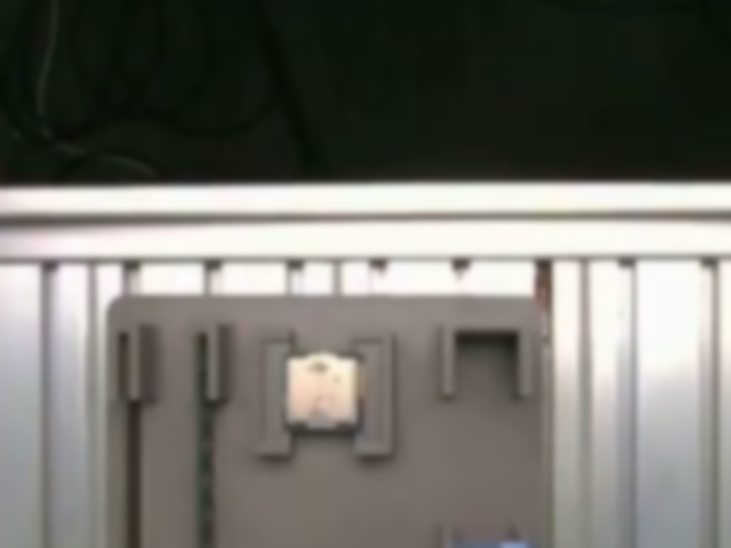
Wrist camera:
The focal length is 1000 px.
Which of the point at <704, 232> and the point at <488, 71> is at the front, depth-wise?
The point at <704, 232>
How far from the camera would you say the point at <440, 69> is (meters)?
1.34 meters
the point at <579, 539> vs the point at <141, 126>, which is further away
The point at <141, 126>
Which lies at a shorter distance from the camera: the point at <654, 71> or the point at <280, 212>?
The point at <280, 212>
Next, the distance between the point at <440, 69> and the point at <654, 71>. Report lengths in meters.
0.28 meters
